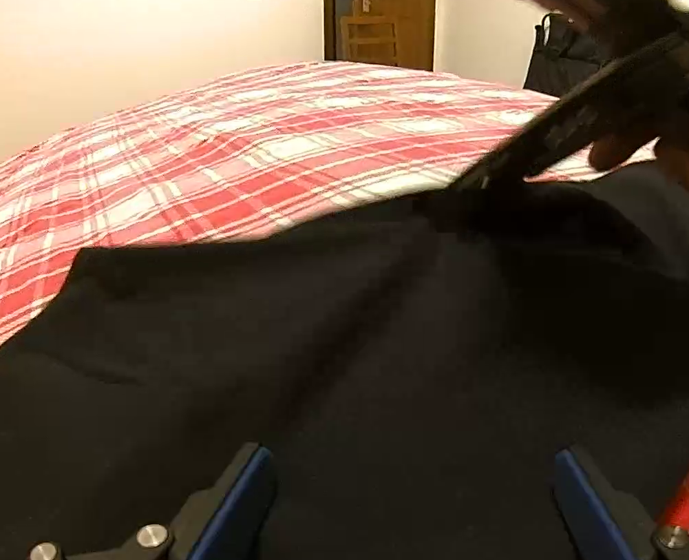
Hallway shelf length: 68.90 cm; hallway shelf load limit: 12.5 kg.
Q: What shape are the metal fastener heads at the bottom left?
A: Round
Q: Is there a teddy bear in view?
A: No, none in view
Q: Find the distance between the spot at pixel (103, 403) and the camera. Tell me briefly.
A: 13.1 cm or so.
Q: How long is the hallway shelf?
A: The hallway shelf is 68.90 cm long.
Q: Tell me how far into the scene the dark bag @ (561, 54) sits, measured from the camera. Answer in a sentence.
A: I'd estimate 179.3 cm.
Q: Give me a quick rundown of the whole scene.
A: A large piece of black fabric fills the foreground, lying over a red and white plaid bed cover. A hand and a dark tool reach in from the upper right, and blue-edged gripper fingers show at the bottom. Behind the bed there are pale walls, something wooden and a dark bag.
